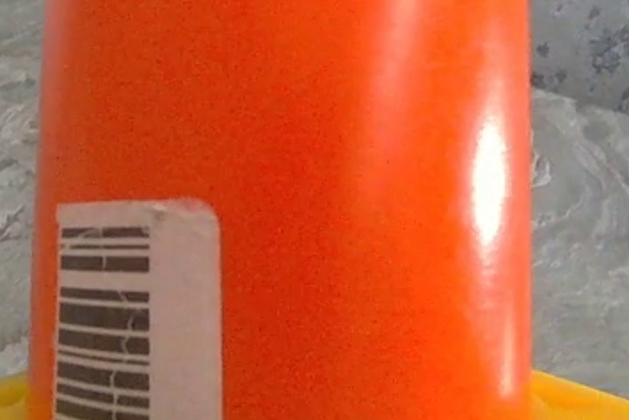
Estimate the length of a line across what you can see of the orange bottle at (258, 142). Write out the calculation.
True span ≈ 4.7 cm
Opposite edges: (41, 142), (528, 142)
Span in the image = 528 - 41 = 487 px
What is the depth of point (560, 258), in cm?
39.6
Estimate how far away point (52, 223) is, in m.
0.063
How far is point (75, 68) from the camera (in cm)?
6.3
